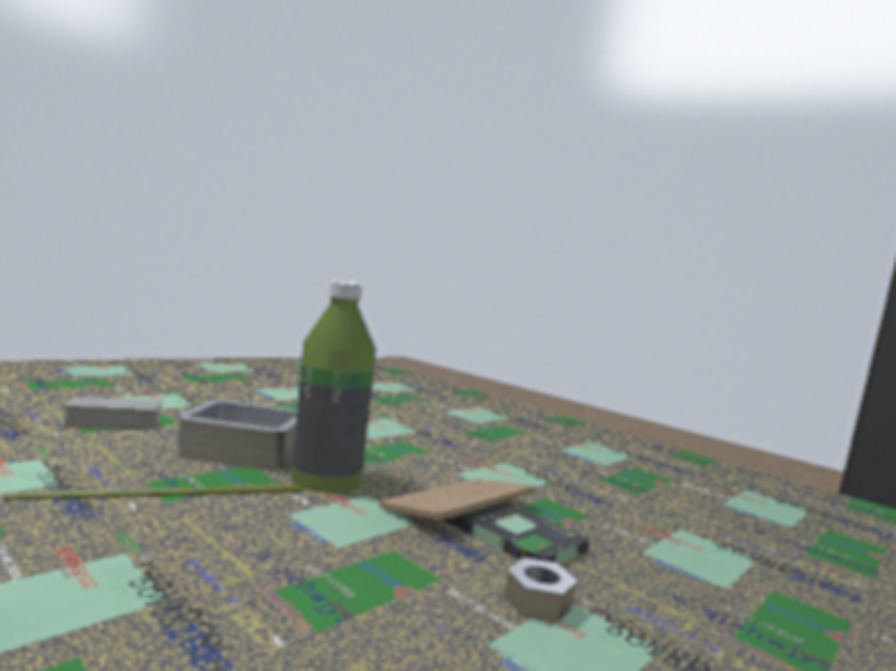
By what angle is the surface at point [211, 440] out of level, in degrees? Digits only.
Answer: 90
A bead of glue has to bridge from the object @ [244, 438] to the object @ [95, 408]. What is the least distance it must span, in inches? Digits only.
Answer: 2.1
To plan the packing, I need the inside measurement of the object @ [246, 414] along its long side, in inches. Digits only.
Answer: 3.5
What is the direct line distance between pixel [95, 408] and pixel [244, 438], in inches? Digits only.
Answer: 7.3
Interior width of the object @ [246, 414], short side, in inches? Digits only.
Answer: 2.9
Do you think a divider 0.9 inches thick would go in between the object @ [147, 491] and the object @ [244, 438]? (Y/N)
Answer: Y
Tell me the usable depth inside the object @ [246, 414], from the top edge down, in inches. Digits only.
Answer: 1.3
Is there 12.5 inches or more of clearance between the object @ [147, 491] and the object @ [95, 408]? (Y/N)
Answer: N
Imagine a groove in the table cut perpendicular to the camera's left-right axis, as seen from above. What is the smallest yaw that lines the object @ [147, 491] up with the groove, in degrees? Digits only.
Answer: 66
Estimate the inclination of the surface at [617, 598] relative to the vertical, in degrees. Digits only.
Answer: 90
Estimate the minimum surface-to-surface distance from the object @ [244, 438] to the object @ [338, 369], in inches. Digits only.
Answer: 0.6
